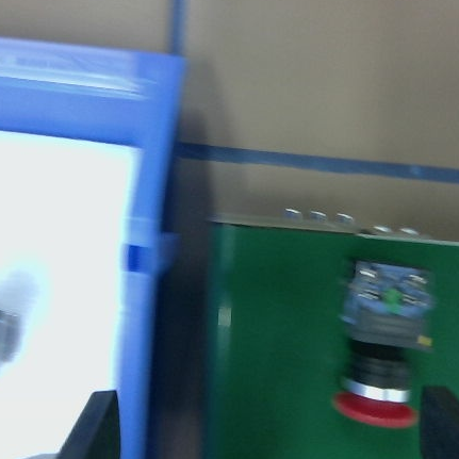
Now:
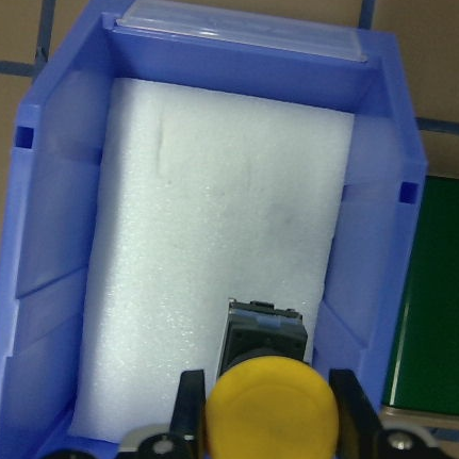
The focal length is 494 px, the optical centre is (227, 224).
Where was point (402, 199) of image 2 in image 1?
[121, 266]
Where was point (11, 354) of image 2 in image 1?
out of view
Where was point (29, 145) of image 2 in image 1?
out of view
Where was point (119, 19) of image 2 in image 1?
out of view
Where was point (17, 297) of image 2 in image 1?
out of view
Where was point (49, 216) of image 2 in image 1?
out of view
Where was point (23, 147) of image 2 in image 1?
out of view
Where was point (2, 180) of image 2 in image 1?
out of view
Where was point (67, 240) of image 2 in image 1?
out of view
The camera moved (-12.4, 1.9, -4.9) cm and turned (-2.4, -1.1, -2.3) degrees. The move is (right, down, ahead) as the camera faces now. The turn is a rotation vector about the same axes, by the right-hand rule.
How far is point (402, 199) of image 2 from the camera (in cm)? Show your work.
In image 1: (121, 266)
Lens distortion: small
With the camera's turn undone = (121, 266) rotated by (2.4, 1.1, 2.3) degrees = (130, 241)
Parallax in x = 130 - 402 = -272 px
Pixels from centre = 130 - 227 = -97 px
Depth = (focal length × move right - pixels from centre × move ahead) / parallax = (494 × (-12.4) - (-97) × (-4.9)) / (-272) = (-6125.6 - 475.3) / (-272) = -6600.9 / (-272) = 24.3 cm
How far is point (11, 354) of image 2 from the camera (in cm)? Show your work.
In image 1: out of view, so can't triangulate
Depth ≈ 24.8 cm
